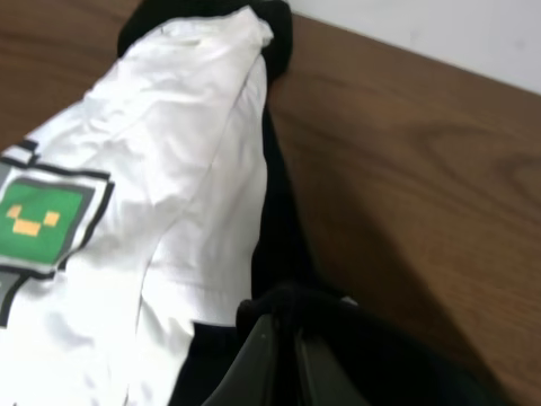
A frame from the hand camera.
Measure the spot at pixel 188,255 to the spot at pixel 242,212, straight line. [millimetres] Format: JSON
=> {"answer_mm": 51}
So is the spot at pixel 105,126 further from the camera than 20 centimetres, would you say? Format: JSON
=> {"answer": true}
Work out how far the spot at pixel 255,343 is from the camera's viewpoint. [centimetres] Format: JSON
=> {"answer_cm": 7.6}
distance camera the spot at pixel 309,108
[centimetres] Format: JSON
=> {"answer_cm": 33.4}
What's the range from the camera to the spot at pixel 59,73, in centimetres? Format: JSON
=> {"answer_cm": 32.7}
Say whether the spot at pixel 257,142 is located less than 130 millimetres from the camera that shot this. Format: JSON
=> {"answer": false}
